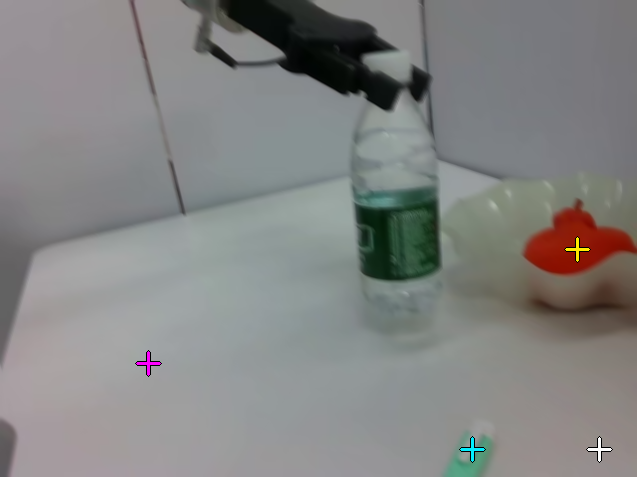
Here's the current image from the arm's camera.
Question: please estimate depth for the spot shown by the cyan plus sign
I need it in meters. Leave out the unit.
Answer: 0.326

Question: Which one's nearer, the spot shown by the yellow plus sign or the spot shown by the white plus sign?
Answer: spot shown by the white plus sign

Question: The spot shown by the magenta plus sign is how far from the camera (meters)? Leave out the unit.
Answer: 0.479

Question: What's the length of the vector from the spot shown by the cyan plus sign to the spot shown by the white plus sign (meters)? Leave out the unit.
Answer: 0.068

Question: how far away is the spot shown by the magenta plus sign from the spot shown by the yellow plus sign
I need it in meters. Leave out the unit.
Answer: 0.337

